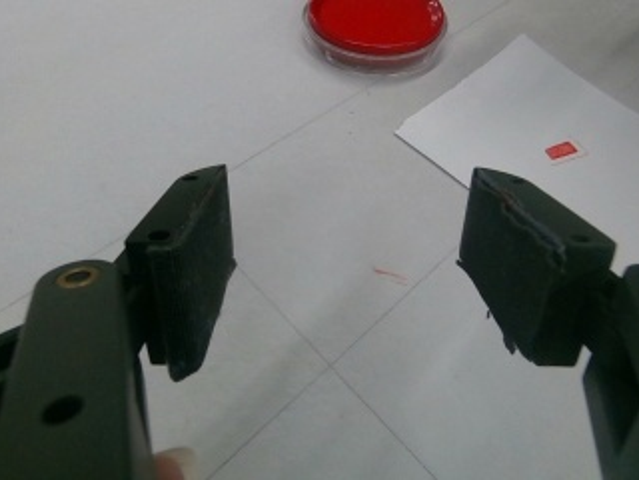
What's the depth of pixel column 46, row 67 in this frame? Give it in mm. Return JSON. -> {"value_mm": 228}
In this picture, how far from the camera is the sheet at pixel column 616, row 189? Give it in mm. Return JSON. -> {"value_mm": 190}
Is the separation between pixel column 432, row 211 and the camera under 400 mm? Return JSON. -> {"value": true}
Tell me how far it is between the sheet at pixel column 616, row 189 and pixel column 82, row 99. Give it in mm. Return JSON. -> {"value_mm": 254}
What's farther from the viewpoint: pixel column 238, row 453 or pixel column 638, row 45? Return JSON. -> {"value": "pixel column 638, row 45"}
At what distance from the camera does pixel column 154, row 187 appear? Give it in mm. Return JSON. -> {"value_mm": 184}
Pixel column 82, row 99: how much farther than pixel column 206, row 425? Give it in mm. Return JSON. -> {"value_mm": 81}
